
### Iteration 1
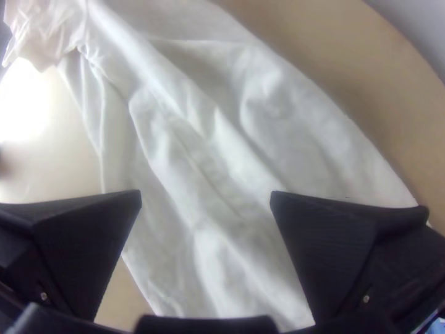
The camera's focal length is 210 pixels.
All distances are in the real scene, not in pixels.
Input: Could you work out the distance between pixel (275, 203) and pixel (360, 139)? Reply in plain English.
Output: About 0.105 meters.
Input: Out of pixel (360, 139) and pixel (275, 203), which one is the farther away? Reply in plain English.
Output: My answer is pixel (360, 139).
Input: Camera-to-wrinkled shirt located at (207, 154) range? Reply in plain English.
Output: Roughly 0.151 meters from the viewpoint.
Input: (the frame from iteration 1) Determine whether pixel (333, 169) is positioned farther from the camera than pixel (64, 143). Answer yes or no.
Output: No

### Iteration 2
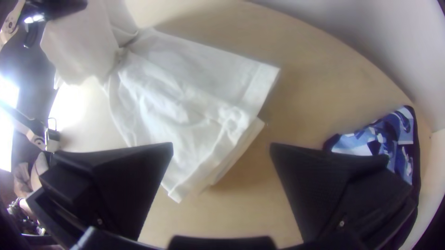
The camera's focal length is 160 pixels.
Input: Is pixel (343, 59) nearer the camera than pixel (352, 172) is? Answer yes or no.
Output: No

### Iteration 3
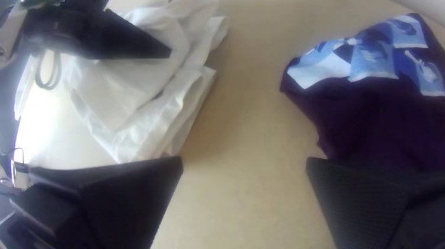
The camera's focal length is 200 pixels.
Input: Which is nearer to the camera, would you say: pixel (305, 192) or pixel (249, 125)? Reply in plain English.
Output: Going with pixel (305, 192).
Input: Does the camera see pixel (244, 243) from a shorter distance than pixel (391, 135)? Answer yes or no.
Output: No
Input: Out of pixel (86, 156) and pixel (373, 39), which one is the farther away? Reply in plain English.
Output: Pixel (86, 156), it's more distant.
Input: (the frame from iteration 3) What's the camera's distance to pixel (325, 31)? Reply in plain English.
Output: It's about 0.215 meters away.
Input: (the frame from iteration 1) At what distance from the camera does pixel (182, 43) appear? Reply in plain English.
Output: Looks like 0.170 meters.
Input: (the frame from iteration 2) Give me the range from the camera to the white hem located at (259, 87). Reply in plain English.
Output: That's 0.223 meters.
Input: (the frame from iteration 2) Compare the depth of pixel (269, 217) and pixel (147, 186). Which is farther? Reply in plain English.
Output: That's pixel (269, 217).
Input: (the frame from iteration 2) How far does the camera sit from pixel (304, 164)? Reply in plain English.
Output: It's roughly 0.067 meters from the lens.
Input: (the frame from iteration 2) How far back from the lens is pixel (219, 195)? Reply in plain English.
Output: 0.196 meters from the camera.
